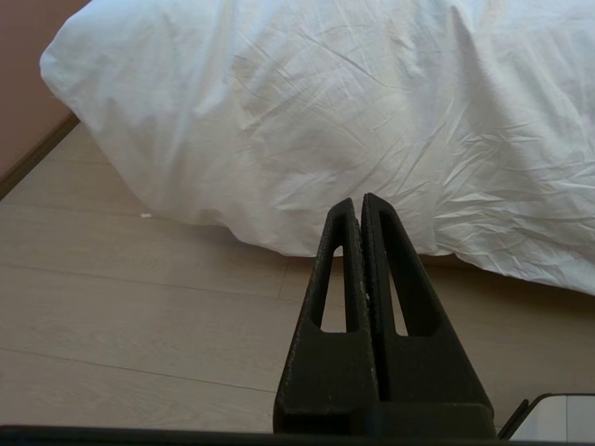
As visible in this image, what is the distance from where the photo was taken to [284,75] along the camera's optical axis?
55.2 cm

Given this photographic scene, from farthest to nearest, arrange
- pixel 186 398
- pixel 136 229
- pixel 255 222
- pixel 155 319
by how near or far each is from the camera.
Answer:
pixel 136 229 > pixel 155 319 > pixel 186 398 > pixel 255 222

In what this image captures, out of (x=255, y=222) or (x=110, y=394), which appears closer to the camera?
(x=255, y=222)

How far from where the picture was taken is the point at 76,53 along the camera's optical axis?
0.633 m

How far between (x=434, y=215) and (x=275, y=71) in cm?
30.4

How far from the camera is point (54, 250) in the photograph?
105.4cm

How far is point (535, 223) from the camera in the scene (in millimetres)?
541

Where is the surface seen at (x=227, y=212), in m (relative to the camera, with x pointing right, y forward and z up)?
(-0.113, 0.688, 0.017)

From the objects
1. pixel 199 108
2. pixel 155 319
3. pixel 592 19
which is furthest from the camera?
pixel 155 319

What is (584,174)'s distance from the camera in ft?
1.560

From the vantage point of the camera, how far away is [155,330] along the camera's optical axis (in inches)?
34.00

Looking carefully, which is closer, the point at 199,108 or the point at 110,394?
the point at 199,108

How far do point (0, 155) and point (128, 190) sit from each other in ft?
1.239

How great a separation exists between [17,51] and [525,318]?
1503 mm

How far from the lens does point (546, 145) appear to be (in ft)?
1.564

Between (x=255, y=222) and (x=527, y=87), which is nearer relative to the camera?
(x=527, y=87)

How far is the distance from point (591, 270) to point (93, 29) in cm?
79.1

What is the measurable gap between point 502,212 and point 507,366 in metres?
0.340

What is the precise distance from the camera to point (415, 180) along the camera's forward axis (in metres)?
0.559

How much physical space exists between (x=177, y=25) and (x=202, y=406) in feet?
2.060

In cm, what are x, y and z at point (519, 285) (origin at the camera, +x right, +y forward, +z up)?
(47.7, 83.5, -13.3)

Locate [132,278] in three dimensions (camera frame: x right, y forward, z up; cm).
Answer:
(-37.7, 96.7, -12.9)

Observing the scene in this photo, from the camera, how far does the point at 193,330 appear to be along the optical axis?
0.854 meters
